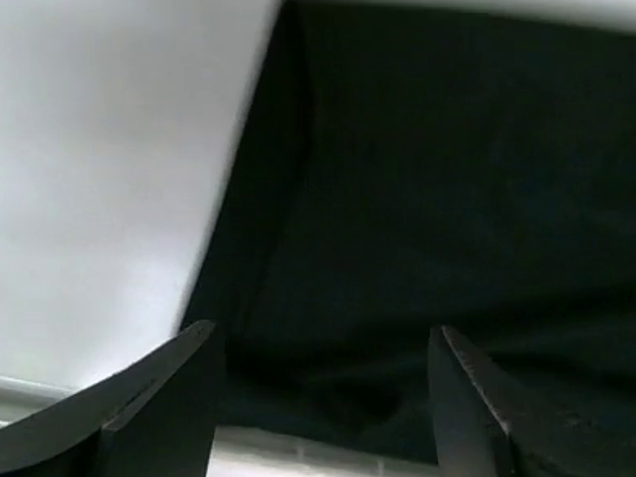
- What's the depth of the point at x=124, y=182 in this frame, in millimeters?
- The point at x=124, y=182 sits about 211 millimeters away.
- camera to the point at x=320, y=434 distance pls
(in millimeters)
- The camera is 329 millimeters from the point at x=320, y=434.
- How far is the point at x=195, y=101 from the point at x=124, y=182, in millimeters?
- Straight line: 41 millimeters.
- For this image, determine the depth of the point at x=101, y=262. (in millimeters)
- The point at x=101, y=262 sits about 237 millimeters away.
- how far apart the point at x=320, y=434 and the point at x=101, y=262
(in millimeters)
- Approximately 154 millimeters.
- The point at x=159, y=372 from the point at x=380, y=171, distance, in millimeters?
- roughly 117 millimeters
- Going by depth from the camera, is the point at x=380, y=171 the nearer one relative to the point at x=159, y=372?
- no
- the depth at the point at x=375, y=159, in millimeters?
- I'd say 203 millimeters.
